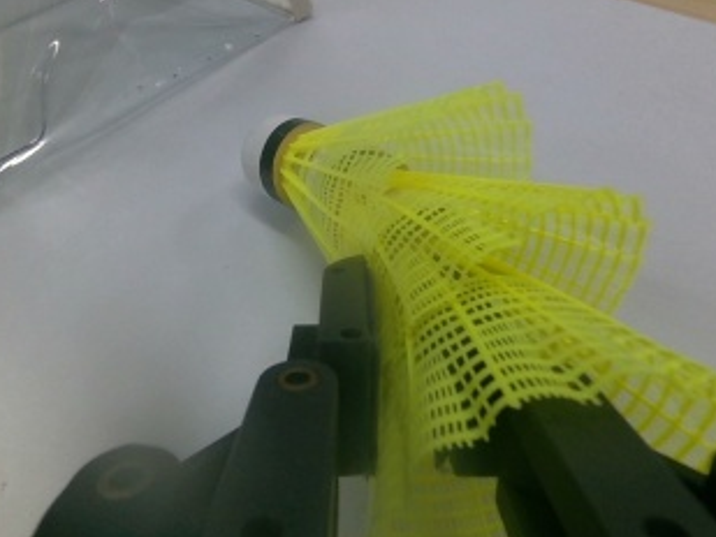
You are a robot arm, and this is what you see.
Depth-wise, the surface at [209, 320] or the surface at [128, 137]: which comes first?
The surface at [209, 320]

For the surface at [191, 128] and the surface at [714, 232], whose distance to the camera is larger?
The surface at [191, 128]

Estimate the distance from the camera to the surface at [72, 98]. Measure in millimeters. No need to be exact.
Roughly 199 mm

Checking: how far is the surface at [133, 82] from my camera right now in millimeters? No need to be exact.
Roughly 206 mm

